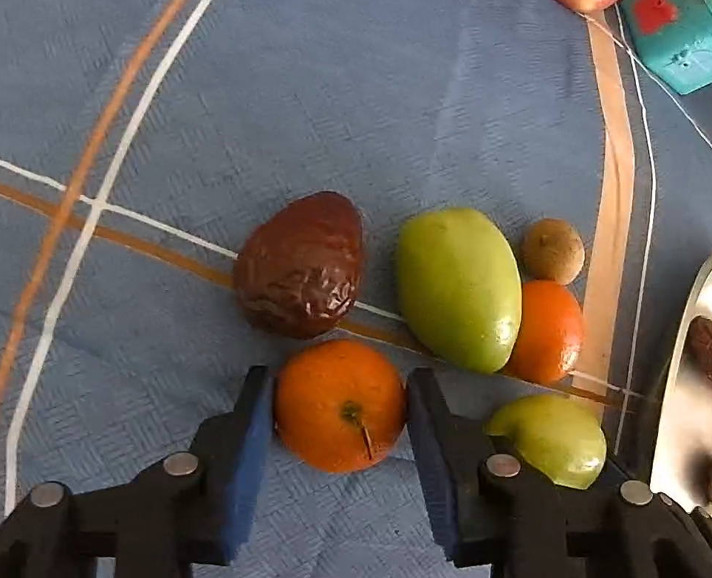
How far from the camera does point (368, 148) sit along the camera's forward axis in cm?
15.1

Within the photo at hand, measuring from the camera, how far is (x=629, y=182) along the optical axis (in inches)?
7.97

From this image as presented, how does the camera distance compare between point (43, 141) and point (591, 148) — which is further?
point (591, 148)

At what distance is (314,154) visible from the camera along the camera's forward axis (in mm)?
143

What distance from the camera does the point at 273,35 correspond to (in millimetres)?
142

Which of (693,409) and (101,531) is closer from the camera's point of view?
(101,531)

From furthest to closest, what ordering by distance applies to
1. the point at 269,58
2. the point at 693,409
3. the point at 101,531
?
the point at 693,409 > the point at 269,58 > the point at 101,531

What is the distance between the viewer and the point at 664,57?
9.29 inches

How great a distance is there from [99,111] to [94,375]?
0.08 meters

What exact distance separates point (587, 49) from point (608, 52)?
1.01 inches

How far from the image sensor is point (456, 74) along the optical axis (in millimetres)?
169

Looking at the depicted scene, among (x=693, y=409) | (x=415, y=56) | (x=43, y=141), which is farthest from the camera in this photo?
(x=693, y=409)

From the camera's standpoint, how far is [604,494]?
0.243 ft

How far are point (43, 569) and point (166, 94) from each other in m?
0.13

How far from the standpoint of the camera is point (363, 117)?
0.15 metres

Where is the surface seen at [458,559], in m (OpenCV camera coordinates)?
(0.018, 0.048, 0.068)

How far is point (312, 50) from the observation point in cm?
14.7

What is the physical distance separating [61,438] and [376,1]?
19.4 cm

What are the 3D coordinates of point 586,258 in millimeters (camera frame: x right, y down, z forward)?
(104, -12, 185)

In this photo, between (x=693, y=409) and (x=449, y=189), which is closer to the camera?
(x=449, y=189)

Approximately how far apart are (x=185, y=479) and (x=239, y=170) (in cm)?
9.4

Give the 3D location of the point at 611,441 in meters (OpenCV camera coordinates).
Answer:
(0.122, 0.074, 0.184)

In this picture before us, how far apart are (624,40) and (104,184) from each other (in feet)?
1.08
